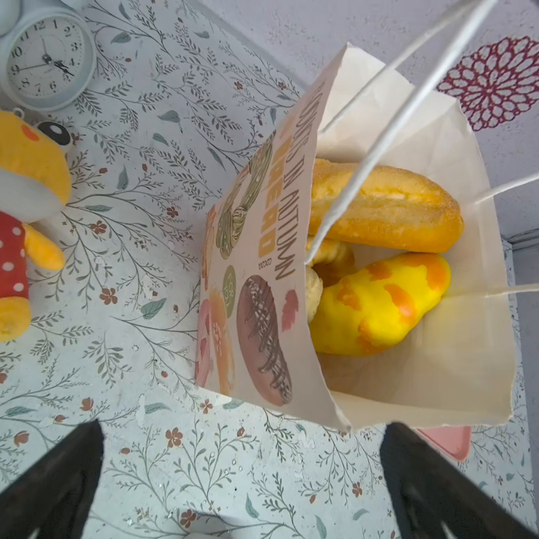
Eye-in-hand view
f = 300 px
Carrying the golden-brown loaf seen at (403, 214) to the white alarm clock means a horizontal move to the left in the frame.
the on-screen vertical direction for getting the white alarm clock to the golden-brown loaf is down
